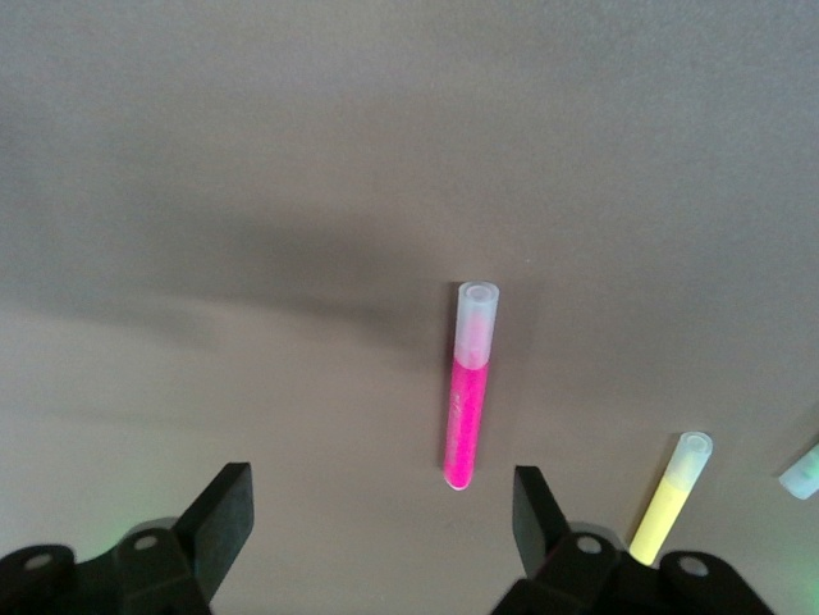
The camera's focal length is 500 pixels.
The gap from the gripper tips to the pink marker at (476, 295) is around three inches.
